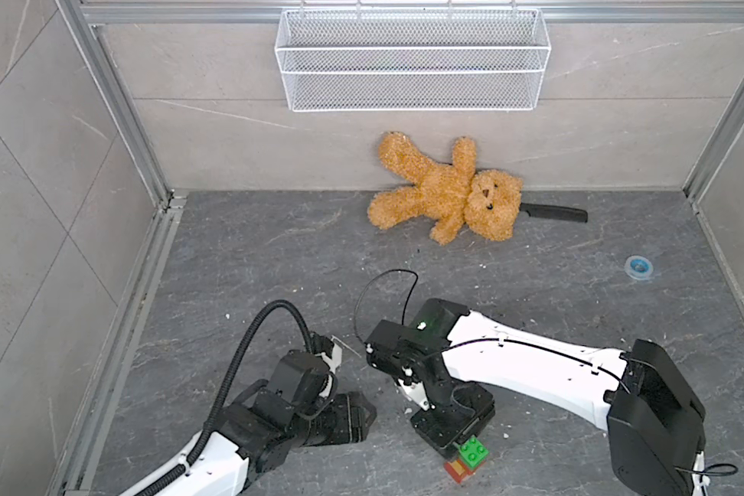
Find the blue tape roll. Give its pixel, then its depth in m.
(637, 267), 1.101 m
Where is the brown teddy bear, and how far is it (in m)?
(458, 198), 1.136 m
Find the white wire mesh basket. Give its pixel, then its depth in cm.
(510, 62), 90.7 cm
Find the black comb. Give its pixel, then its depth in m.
(577, 214), 1.199 m
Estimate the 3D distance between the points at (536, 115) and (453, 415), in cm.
67.2
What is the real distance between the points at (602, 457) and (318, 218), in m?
0.701
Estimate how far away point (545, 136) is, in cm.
115.5
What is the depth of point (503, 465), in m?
0.864
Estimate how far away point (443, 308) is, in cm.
63.2
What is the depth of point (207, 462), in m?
0.562
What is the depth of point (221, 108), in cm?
109.8
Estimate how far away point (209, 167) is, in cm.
122.1
